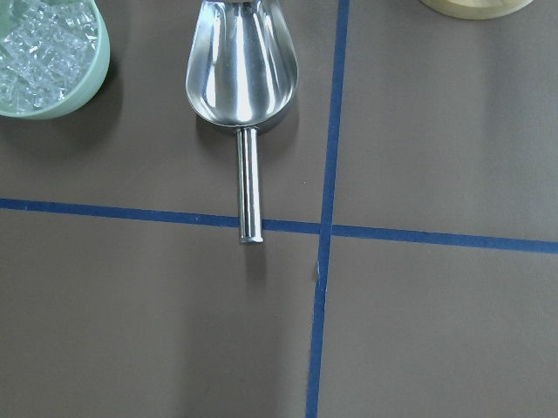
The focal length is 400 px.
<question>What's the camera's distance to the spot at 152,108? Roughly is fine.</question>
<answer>Depth: 0.39 m.</answer>
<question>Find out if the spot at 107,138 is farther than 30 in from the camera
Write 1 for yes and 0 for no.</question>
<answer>0</answer>
